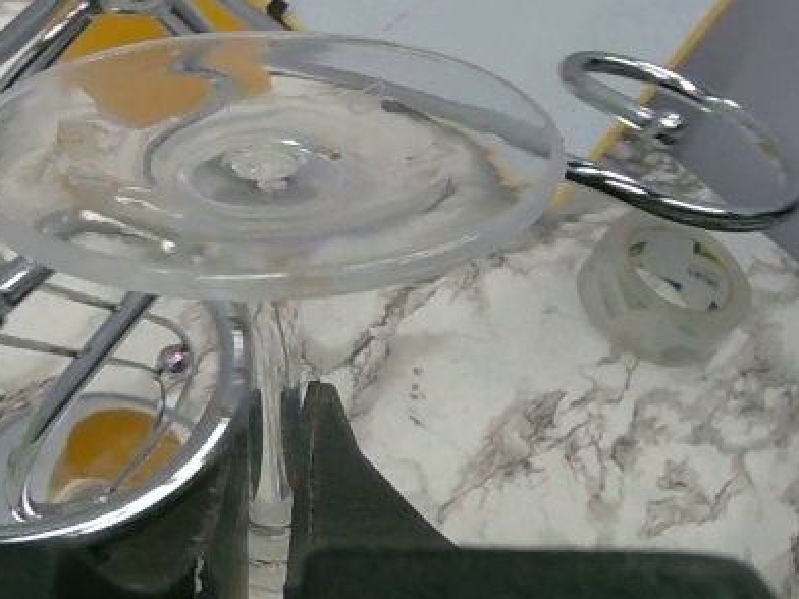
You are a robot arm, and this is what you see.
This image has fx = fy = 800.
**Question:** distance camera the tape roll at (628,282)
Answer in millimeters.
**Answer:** 539 mm

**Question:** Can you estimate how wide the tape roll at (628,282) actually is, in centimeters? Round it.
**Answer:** 10 cm

